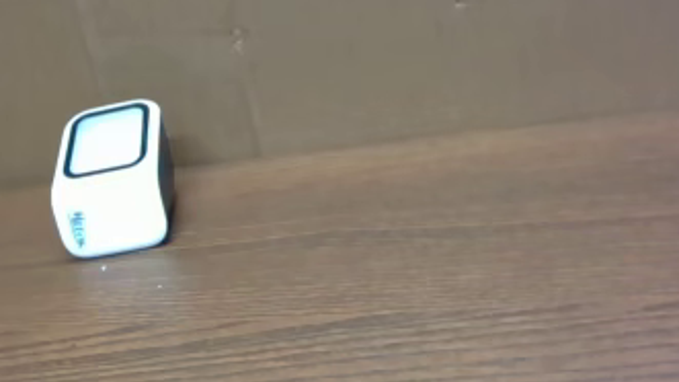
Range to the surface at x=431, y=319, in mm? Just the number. 396
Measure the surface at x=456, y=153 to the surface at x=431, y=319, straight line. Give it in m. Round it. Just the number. 0.22
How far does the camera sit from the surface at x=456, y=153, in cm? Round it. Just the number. 59
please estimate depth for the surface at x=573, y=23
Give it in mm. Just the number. 573
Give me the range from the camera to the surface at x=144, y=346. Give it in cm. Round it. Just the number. 41
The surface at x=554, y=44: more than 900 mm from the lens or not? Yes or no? No.
